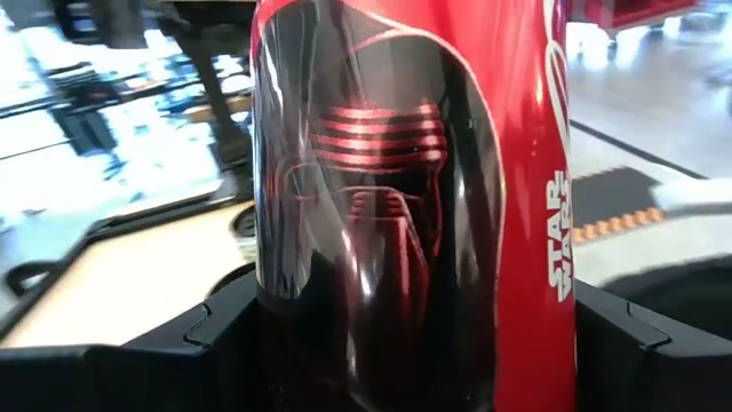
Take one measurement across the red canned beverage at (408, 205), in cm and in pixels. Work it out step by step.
Real size ≈ 6.2 cm
Endpoints: (258, 209), (570, 202)
Size in the image = √((570 - 258)² + (209 - 202)²) = 312 px
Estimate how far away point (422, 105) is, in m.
0.06
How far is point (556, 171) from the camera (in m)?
0.07
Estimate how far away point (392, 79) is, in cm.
6.4
